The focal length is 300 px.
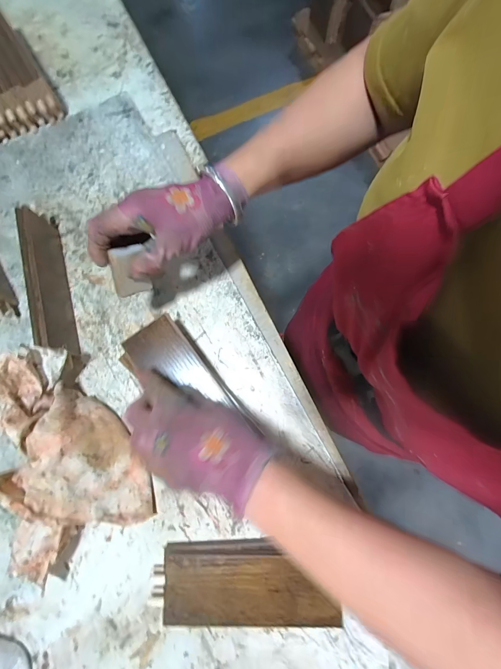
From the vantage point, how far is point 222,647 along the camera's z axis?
0.33 metres

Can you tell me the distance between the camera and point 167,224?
28.1cm

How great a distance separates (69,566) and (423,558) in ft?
1.21

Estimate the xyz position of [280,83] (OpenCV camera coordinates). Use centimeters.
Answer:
(16.9, -141.6, 172.4)

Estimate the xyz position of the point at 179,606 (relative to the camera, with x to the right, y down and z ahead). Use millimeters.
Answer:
(-73, 280, 313)

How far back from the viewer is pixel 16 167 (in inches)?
18.15

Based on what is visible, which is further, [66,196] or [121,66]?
[121,66]

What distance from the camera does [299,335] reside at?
1.953 ft

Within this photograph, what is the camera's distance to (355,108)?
290 millimetres

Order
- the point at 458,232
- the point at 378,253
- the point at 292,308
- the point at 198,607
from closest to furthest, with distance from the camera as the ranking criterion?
the point at 458,232 → the point at 378,253 → the point at 198,607 → the point at 292,308

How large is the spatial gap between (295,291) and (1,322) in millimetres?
1127

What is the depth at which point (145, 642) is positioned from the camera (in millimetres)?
333

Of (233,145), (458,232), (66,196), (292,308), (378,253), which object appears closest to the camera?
(458,232)

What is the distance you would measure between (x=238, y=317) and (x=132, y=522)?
0.891 feet

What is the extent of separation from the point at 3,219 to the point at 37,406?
0.30 m

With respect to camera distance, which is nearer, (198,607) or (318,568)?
(318,568)

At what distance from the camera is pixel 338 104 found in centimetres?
29.2

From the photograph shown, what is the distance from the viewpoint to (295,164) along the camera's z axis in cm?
31.2

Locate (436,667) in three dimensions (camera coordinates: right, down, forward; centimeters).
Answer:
(11.2, 20.1, 18.4)

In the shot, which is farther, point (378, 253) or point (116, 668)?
point (116, 668)

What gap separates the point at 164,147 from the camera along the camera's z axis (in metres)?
0.47

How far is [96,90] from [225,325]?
47.0 cm

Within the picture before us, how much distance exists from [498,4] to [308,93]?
185 mm
